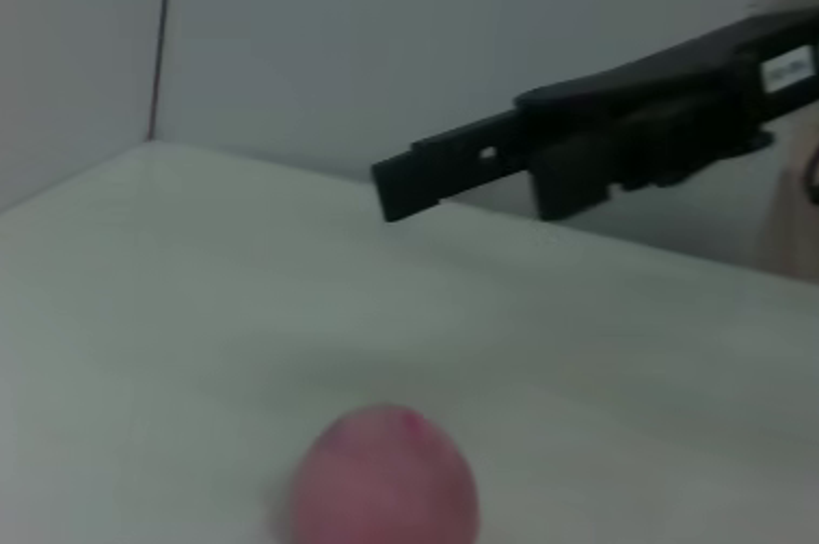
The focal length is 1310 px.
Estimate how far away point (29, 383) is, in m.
0.540
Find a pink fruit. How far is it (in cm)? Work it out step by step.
Pixel: (383, 499)
Edges: (290, 495), (476, 495)
Span in pixels = 476 − 290 = 186 px
Actual span ≈ 6.2 cm
Distance = focal length × actual span ÷ span in pixels = 1310 × 6.2 ÷ 186 = 43.7 cm
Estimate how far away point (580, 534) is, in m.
0.481
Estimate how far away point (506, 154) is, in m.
0.464
